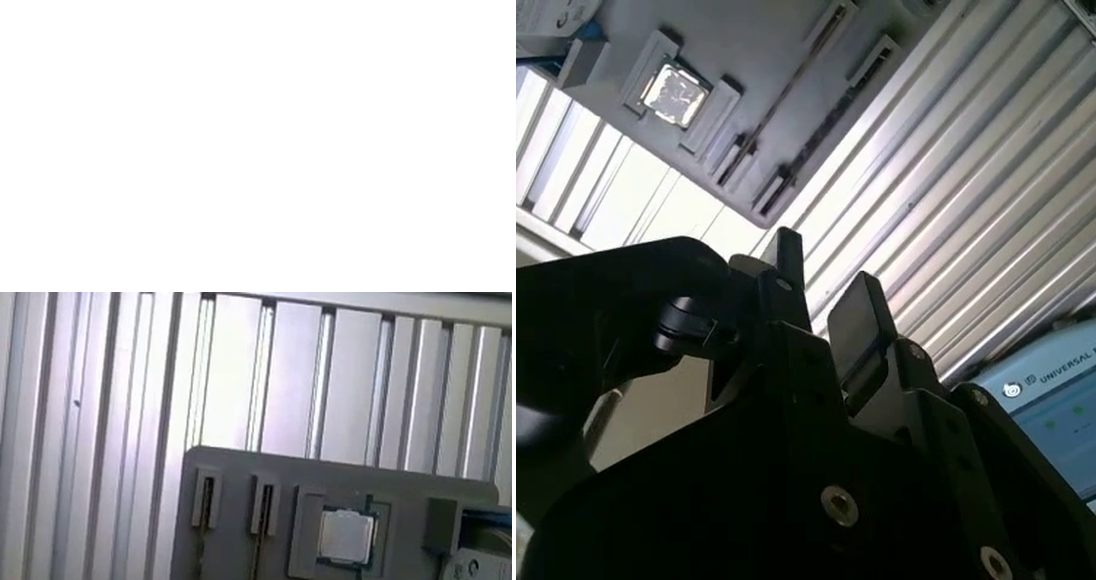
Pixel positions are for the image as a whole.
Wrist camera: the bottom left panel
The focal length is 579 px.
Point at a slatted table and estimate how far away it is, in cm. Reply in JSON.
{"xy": [13, 510], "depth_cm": 37.4}
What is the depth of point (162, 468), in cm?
37.5
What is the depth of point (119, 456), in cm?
37.3
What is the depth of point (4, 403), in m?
0.37
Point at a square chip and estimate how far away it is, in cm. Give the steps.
Pixel: (347, 535)
Endpoints: (343, 565), (349, 510)
Span in pixels = √((349 - 343)² + (565 - 510)²) = 55 px
Actual span ≈ 3.5 cm
Distance = focal length · actual span / span in pixels = 579 · 3.5 / 55 = 36.8 cm
